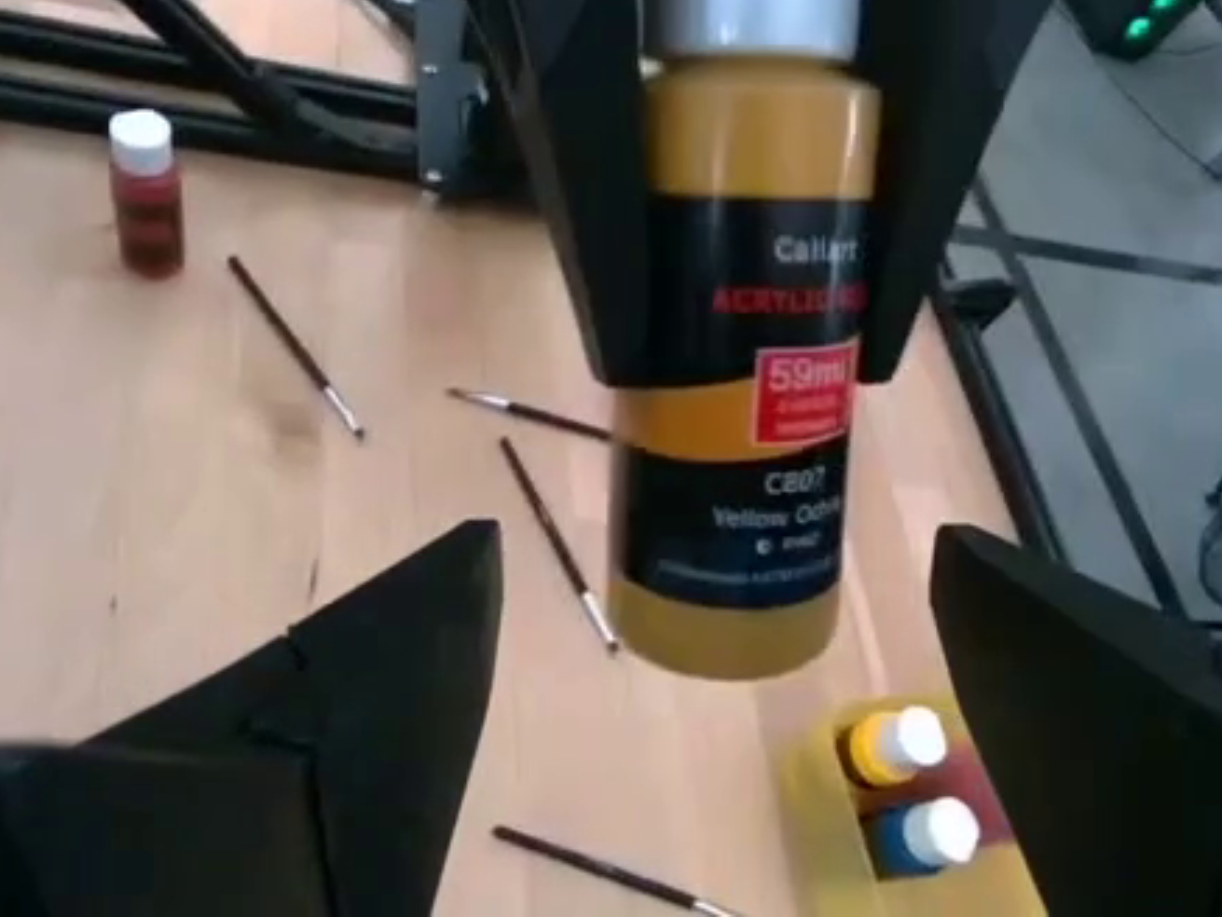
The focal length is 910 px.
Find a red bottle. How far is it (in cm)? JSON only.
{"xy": [144, 185], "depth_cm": 45.8}
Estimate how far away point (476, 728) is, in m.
0.095
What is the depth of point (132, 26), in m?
0.593
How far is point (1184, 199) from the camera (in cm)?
288.9
